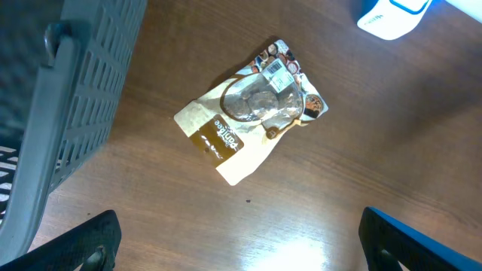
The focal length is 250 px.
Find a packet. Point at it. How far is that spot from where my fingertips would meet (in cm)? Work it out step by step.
Where the fingertips would meet: at (239, 222), depth ≈ 9.5 cm
Packet: at (235, 123), depth ≈ 40.8 cm
Ahead = object depth - fingertip depth = 40.8 - 9.5 = 31.3 cm
Right of the fingertips ≈ -1.1 cm
Down from the fingertips ≈ -5.6 cm
Straight-line distance = sqrt(ahead^2 + right^2 + down^2) = sqrt(31.3^2 + (-1.1)^2 + (-5.6)^2) = 31.8 cm
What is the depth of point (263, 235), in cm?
46.5
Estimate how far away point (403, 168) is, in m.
0.517
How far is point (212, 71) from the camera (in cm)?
42.0
